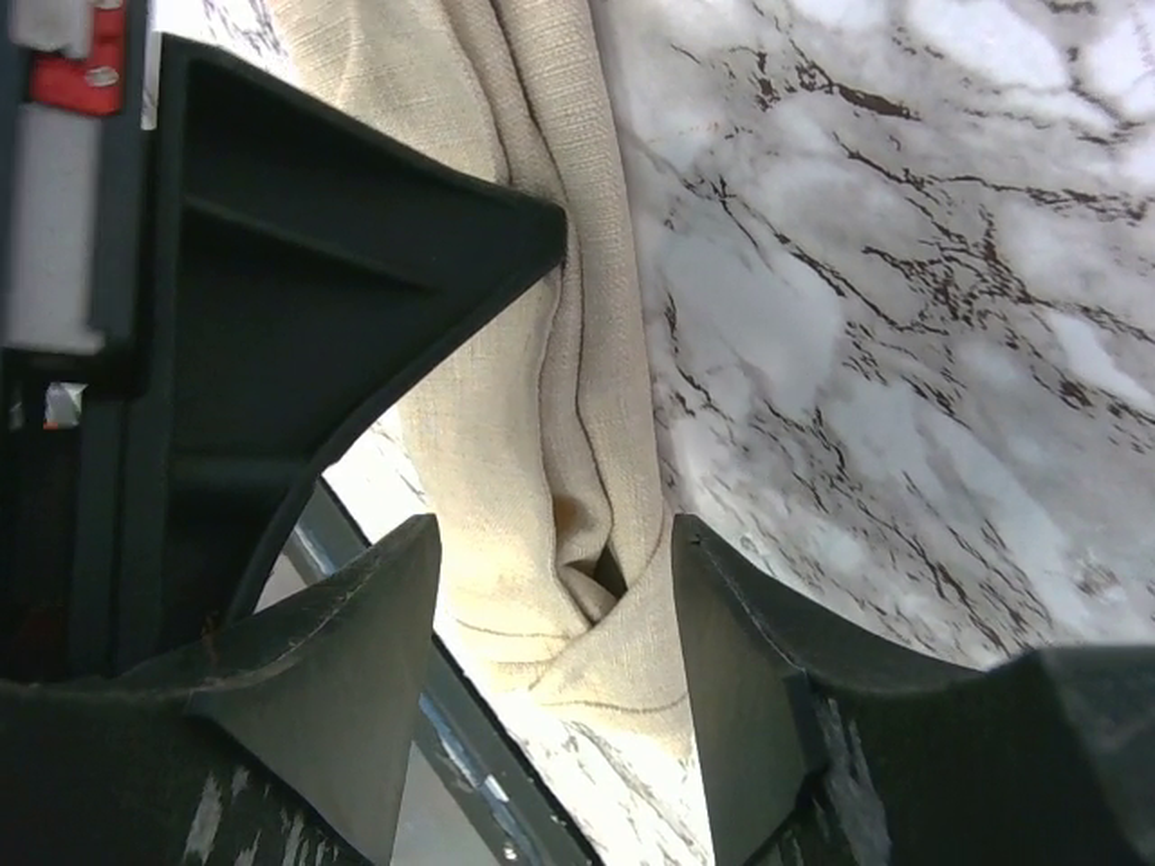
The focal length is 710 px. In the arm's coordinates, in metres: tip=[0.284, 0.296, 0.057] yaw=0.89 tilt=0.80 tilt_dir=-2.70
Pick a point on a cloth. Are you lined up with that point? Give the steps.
Cloth: at (527, 432)
Where the gripper would land if it went straight down: (655, 462)
Gap right in the picture ≈ -0.026 m
Gap up in the picture ≈ 0.006 m
Picture right, in the arm's axes = (cos(yaw), sin(yaw)) = (cos(0.89), sin(0.89)) = (0.629, 0.777)
Picture up, in the arm's axes = (-sin(yaw), cos(yaw)) = (-0.777, 0.629)
Move = gap right × picture right + gap up × picture up = -0.026 × (0.629, 0.777) + 0.006 × (-0.777, 0.629) = (-0.021, -0.016) m
Goal = tip + move = (0.284, 0.296) + (-0.021, -0.016) = (0.263, 0.280) m
Distance to move = √((-0.021)² + (-0.016)²) = 0.026 m
Lined up (within 0.02 m)? 0.026 ≥ 0.02, so no
